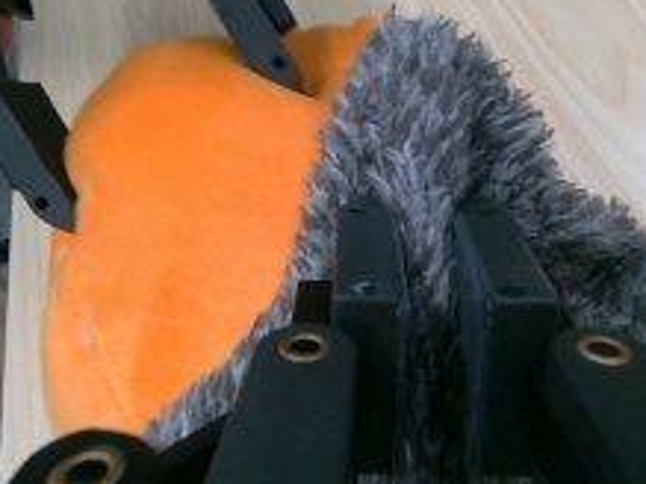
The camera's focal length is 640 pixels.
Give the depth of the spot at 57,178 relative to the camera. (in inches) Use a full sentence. Relative to the camera, the spot at 57,178 sits at a depth of 5.8 in.
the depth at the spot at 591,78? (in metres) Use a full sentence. In this image, the depth of the spot at 591,78 is roughly 0.231 m.
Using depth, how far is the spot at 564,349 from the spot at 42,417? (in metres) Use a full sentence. Going straight from the spot at 564,349 to the spot at 42,417 covers 0.198 m.
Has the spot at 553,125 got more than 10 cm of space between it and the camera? yes
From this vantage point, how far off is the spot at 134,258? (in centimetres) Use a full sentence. In camera coordinates, the spot at 134,258 has a depth of 13.4 cm.
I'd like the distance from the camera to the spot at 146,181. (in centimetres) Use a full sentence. The estimated depth of the spot at 146,181 from the camera is 14.3 cm.
